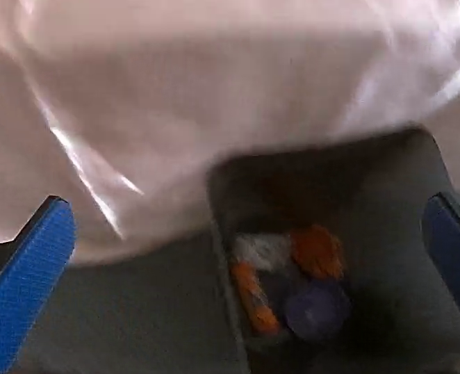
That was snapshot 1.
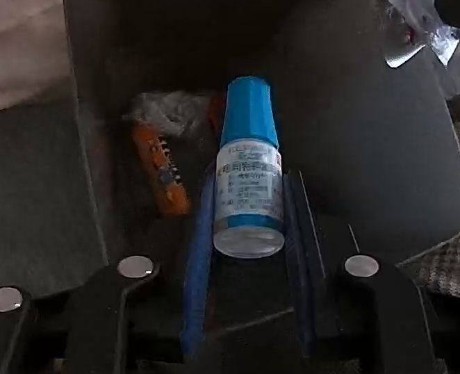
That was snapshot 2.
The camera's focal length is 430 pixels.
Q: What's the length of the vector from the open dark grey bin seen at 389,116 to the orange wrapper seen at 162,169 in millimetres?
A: approximately 203 mm
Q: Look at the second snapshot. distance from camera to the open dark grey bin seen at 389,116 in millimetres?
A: approximately 258 mm
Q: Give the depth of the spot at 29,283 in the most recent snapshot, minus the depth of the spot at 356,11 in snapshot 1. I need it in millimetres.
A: 185 mm
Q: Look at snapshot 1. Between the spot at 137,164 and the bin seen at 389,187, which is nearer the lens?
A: the spot at 137,164
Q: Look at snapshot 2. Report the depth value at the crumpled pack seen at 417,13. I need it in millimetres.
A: approximately 140 mm
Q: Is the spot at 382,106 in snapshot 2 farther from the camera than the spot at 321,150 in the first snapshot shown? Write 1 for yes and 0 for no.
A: 0
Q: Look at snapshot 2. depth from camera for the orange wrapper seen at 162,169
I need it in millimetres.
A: approximately 378 mm
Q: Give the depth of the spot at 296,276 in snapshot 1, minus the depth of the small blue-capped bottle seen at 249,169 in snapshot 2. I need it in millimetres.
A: 373 mm
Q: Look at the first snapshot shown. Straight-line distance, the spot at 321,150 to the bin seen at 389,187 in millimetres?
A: approximately 107 mm
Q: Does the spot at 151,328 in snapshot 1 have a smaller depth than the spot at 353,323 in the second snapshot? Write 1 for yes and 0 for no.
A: 0
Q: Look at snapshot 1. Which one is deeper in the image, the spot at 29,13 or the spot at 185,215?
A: the spot at 185,215
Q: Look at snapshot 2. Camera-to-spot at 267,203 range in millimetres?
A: approximately 110 mm
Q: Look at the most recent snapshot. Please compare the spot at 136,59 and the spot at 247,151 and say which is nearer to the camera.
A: the spot at 247,151
